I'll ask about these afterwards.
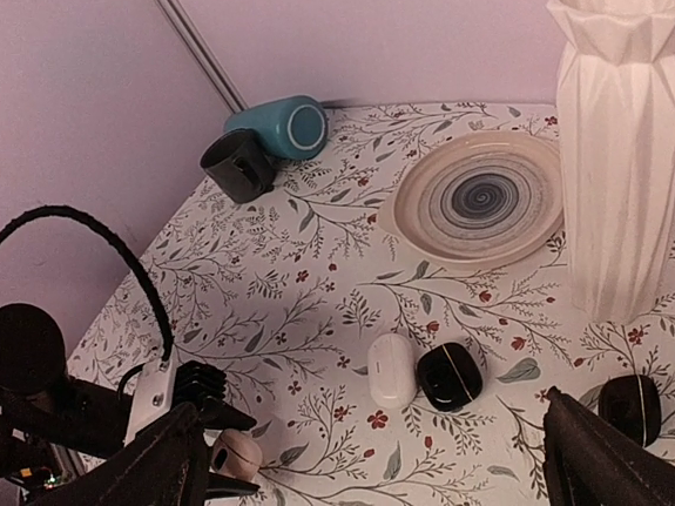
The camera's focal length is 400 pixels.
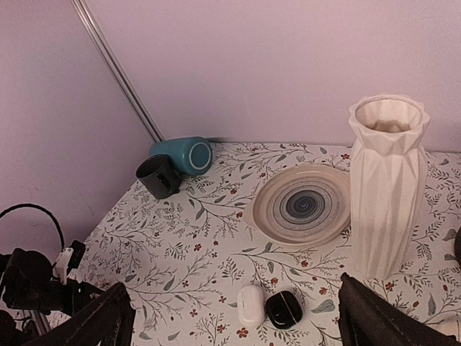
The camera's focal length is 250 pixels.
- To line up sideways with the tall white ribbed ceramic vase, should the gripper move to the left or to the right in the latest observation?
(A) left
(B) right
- (B) right
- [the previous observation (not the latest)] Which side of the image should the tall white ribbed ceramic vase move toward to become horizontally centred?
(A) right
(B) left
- (B) left
